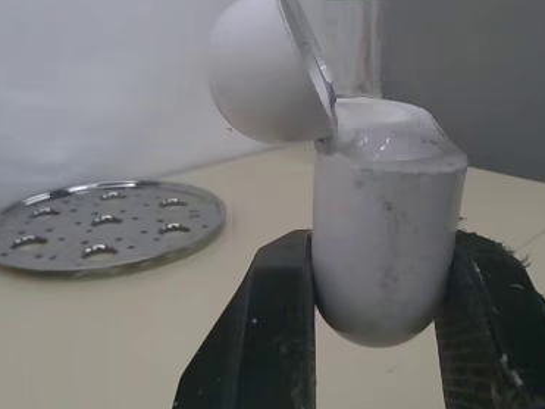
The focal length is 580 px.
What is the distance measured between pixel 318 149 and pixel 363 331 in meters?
0.027

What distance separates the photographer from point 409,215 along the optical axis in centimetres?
7.6

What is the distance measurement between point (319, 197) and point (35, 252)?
440 mm

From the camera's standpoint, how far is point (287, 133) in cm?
7.7

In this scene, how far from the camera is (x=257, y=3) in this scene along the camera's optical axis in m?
0.074

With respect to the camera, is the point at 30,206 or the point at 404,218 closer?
the point at 404,218

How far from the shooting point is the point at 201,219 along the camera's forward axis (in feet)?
1.742

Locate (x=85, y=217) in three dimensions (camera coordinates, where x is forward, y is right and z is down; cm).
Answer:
(55.5, -17.3, 1.2)

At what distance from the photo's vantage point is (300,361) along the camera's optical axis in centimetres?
6.5

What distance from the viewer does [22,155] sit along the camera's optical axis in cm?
58.0

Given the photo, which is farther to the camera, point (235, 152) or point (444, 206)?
point (235, 152)

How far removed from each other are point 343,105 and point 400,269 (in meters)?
0.025

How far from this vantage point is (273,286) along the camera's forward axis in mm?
76

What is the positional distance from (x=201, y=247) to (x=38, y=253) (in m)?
0.126

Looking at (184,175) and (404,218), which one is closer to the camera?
(404,218)

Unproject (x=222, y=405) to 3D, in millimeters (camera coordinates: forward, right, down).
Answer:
(62, -5, 21)

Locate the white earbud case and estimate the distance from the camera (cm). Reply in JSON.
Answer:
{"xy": [385, 236], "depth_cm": 7.7}

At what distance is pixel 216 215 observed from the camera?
0.542 m
